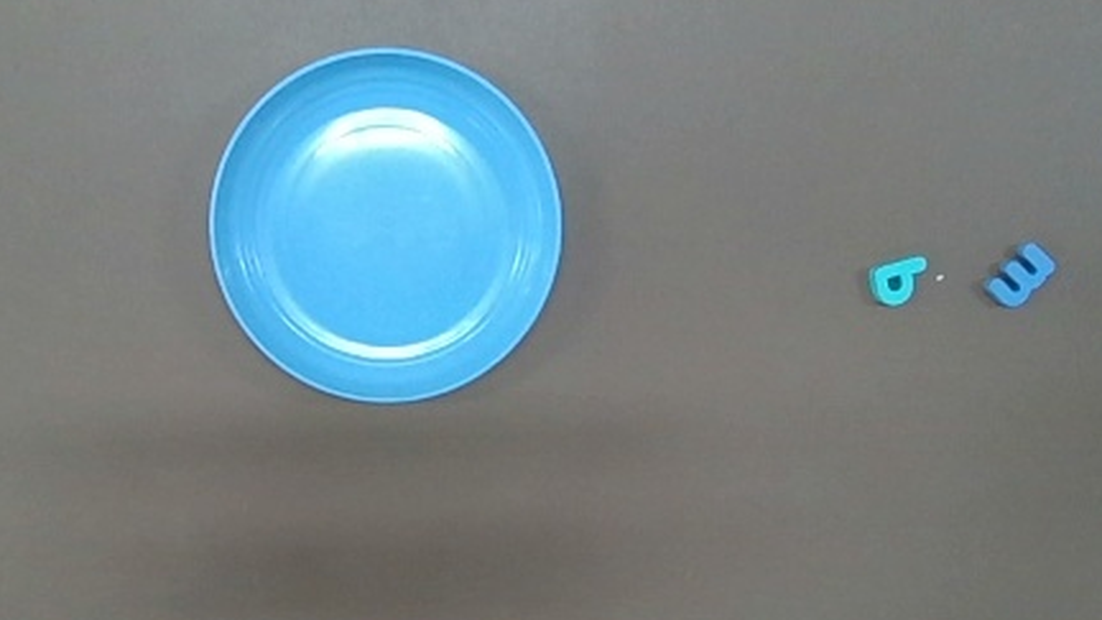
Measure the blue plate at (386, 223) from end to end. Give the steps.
Real size ≈ 19.7 cm
Edge pixels: (260, 101), (509, 350)
Size in pixels = √((509 - 260)² + (350 - 101)²) = 352 px
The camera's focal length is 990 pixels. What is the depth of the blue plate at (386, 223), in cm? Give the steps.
Distance = focal length × real size / size in pixels = 990 × 19.7 / 352 = 55.4 cm
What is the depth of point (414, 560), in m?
0.62
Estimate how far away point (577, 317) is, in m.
0.59
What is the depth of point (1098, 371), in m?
0.60
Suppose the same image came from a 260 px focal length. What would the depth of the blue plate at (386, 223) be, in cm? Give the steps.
Distance = focal length × real size / size in pixels = 260 × 19.7 / 352 = 14.6 cm
